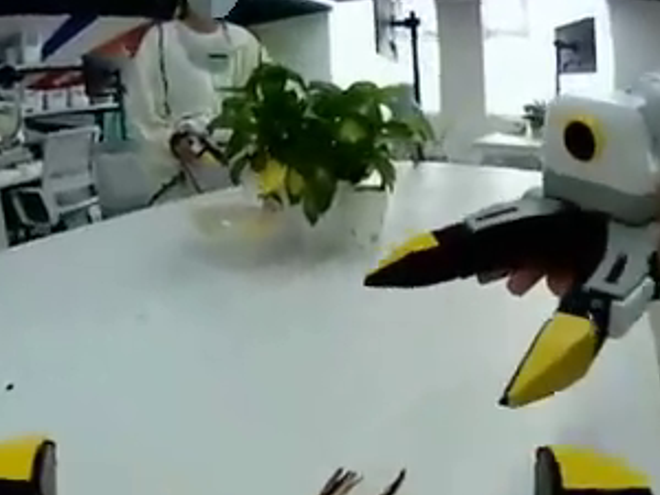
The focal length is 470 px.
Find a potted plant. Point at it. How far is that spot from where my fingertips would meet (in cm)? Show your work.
Where the fingertips would meet: pixel (291, 415), depth ~ 12.4 cm
Potted plant: pixel (320, 144), depth ~ 73.1 cm
Forward = object depth - fingertip depth = 73.1 - 12.4 = 60.7 cm
Right of the fingertips ~ 3.3 cm
Down from the fingertips ~ -19.9 cm
Distance = sqrt(forward**2 + right**2 + down**2) = sqrt(60.7**2 + 3.3**2 + (-19.9)**2) = 64.0 cm
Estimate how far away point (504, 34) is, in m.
4.826
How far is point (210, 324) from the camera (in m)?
0.562
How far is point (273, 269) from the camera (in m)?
0.748
